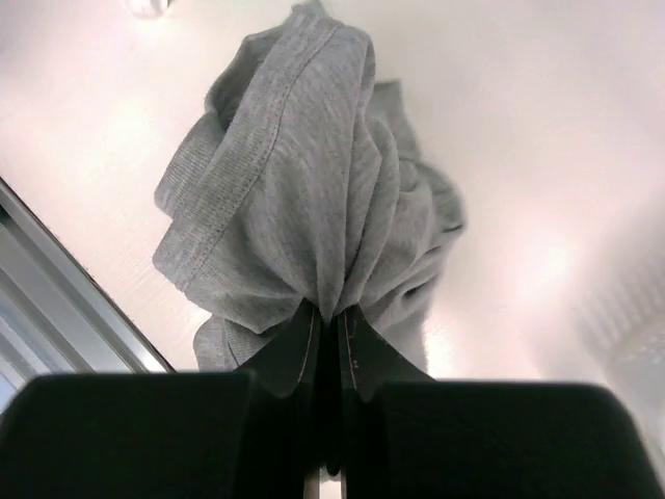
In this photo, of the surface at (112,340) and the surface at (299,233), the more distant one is the surface at (112,340).
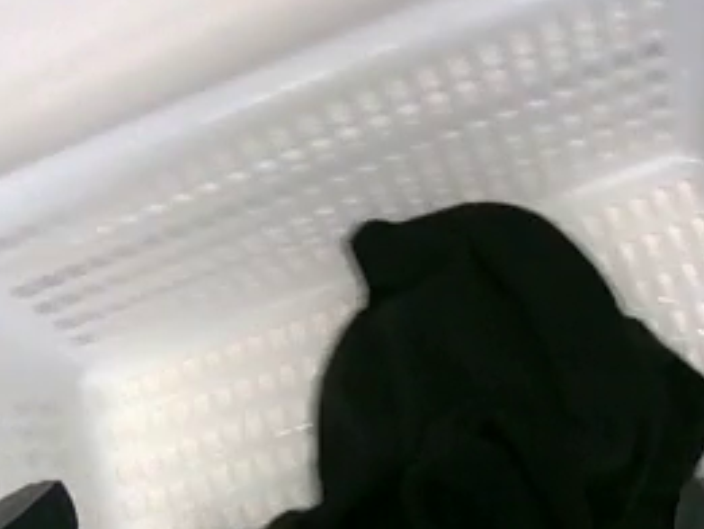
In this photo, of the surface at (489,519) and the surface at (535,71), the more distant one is the surface at (535,71).
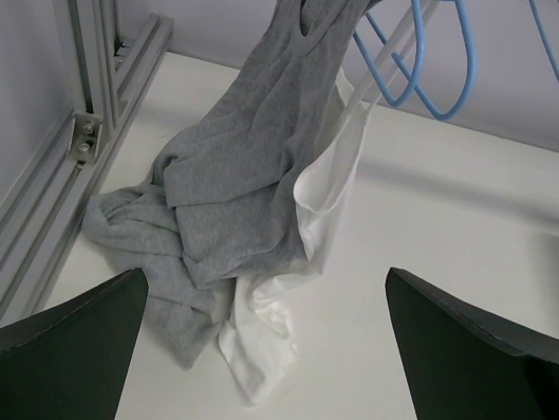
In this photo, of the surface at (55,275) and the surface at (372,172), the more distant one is the surface at (372,172).
